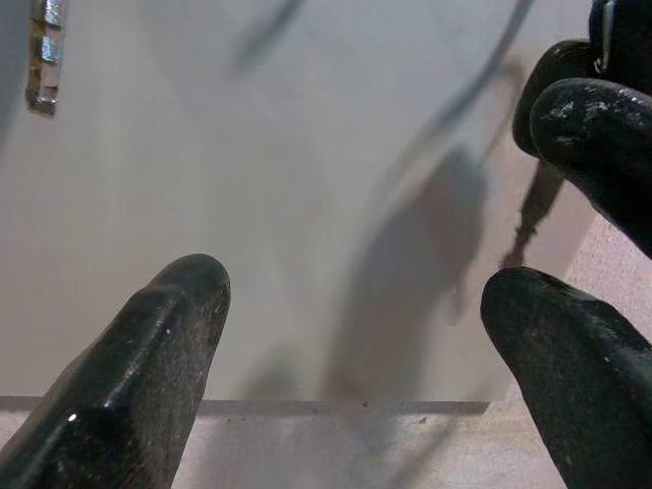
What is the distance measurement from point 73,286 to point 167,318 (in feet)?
0.274

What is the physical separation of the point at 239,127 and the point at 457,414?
176mm

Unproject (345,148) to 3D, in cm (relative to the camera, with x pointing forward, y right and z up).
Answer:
(13.7, 0.5, 3.1)

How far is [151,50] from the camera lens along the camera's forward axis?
0.113 metres

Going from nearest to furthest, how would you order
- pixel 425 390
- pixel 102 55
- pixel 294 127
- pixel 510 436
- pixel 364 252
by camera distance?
pixel 102 55
pixel 294 127
pixel 364 252
pixel 425 390
pixel 510 436

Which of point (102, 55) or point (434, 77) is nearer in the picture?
point (102, 55)

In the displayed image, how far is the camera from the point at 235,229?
0.455 ft

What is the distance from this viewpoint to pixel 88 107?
0.114 m

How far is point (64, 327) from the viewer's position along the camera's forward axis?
0.449 feet

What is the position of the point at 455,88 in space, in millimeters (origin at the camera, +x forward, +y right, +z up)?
(139, 41, 51)

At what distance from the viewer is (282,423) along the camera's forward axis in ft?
0.598

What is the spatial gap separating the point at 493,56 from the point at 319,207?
0.076m

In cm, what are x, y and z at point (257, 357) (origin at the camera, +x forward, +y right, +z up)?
(16.3, -2.9, -4.5)

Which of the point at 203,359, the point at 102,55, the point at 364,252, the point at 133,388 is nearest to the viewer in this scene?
the point at 133,388

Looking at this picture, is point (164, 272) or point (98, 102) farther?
point (98, 102)

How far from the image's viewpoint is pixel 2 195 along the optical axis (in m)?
0.117

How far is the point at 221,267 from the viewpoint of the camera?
0.330ft

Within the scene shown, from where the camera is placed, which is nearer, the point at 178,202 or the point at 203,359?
the point at 203,359

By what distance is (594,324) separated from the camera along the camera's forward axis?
6.9 cm

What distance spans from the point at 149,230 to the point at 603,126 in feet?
0.401

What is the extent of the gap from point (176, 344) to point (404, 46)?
0.357 ft

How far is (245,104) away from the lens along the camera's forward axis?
0.407ft

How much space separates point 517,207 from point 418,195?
0.044m
